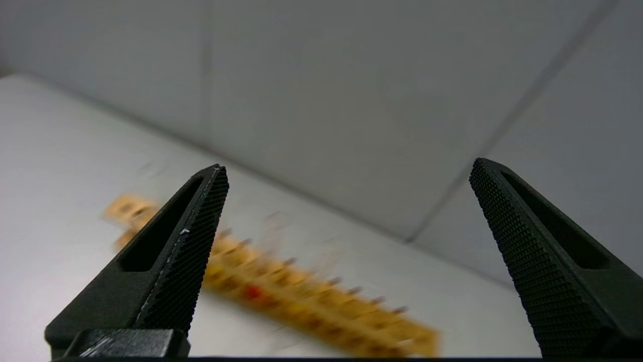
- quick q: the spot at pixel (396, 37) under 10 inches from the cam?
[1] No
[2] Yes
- 1
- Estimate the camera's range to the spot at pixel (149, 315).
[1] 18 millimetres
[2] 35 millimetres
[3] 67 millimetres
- 3
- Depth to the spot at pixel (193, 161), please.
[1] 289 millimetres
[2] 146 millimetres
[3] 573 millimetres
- 3
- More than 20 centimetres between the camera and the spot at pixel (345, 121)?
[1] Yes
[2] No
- 1
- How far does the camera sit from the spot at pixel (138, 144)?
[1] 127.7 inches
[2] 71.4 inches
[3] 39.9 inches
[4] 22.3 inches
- 4
